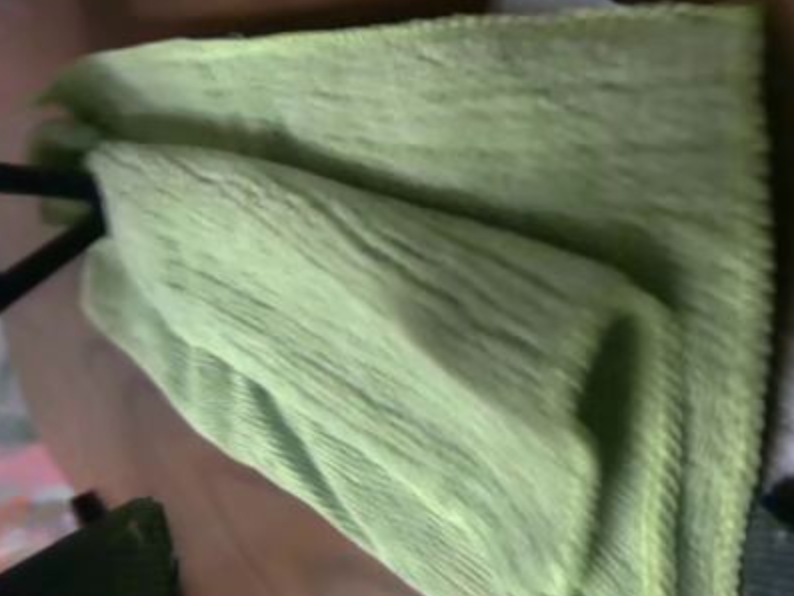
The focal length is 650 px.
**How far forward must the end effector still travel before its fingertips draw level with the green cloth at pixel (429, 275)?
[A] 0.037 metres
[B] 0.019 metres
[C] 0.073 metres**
A

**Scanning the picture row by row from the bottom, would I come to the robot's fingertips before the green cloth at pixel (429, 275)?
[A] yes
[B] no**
A

